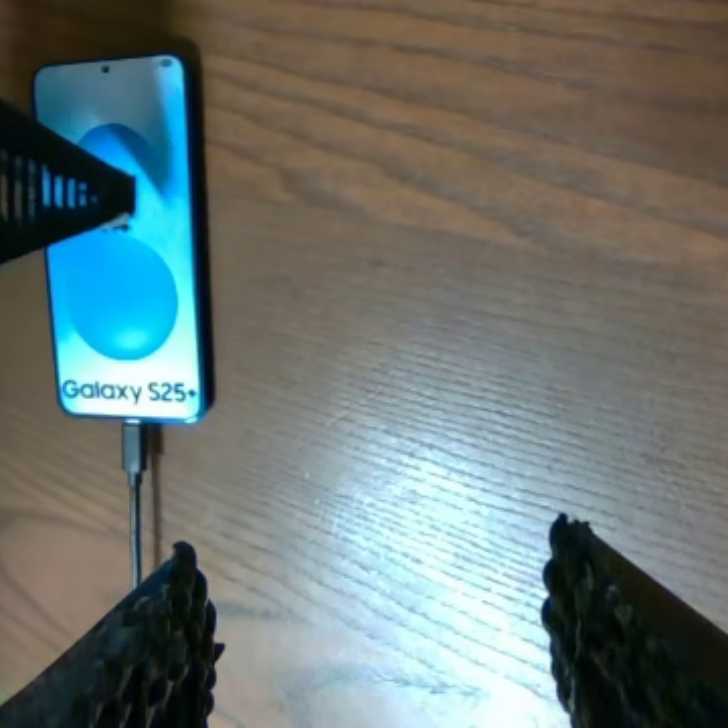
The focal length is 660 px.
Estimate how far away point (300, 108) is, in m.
0.257
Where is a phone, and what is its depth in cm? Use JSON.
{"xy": [116, 104], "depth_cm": 27.6}
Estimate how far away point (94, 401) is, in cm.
31.1
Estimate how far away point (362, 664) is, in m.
0.285
